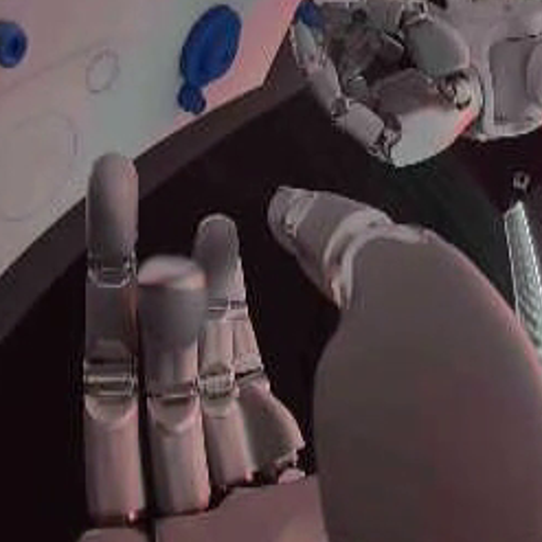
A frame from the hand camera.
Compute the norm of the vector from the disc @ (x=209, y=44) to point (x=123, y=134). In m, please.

0.085

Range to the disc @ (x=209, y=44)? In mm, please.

207

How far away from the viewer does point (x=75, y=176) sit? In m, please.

0.186

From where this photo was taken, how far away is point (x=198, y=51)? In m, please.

0.204

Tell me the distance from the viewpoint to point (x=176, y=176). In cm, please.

36.0

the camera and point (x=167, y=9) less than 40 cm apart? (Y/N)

Y

